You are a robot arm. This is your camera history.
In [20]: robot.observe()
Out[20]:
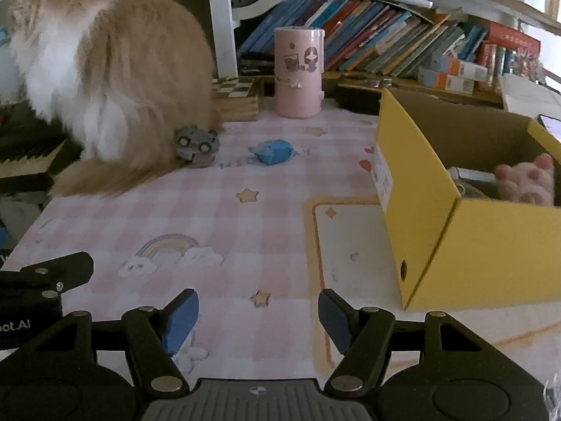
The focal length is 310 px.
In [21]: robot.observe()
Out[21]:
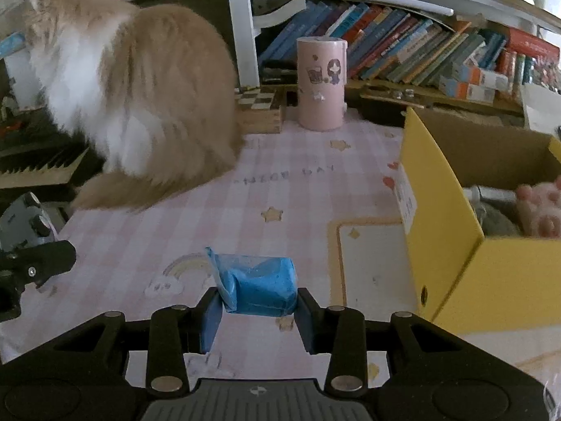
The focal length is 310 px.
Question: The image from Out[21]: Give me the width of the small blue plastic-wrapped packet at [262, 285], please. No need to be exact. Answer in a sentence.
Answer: The small blue plastic-wrapped packet at [262, 285] is approximately 0.04 m in width.

